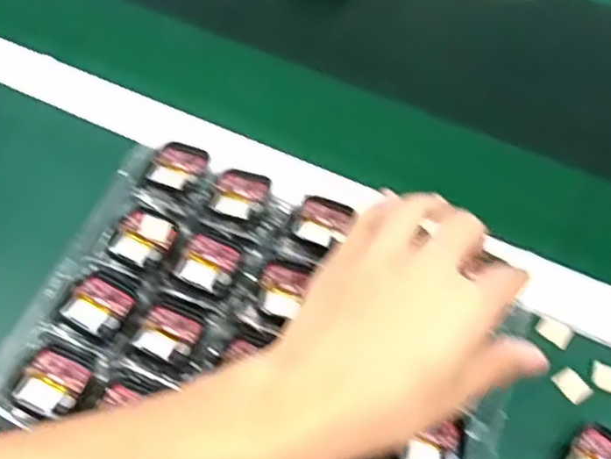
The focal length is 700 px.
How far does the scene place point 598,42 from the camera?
1.035 m

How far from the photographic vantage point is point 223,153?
0.474 metres

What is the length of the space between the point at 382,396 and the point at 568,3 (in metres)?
0.907

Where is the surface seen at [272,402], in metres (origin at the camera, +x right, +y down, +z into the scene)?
(-0.015, 0.072, 0.292)

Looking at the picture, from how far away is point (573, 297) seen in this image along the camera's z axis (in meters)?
0.472

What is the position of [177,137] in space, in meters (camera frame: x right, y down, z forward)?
(-0.090, -0.063, 0.483)

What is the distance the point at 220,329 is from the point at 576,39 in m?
0.840

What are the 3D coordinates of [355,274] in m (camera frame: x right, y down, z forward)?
(0.022, 0.022, 0.339)

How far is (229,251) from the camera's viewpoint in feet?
1.450

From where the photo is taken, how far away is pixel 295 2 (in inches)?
52.49

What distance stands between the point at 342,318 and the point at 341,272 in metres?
0.029

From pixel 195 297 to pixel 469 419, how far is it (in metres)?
0.168

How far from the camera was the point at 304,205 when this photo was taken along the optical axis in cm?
46.3

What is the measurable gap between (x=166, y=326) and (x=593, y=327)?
0.263m

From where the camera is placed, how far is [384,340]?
31.6cm

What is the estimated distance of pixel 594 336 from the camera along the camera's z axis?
0.461 meters

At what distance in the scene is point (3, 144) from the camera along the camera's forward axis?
473 millimetres
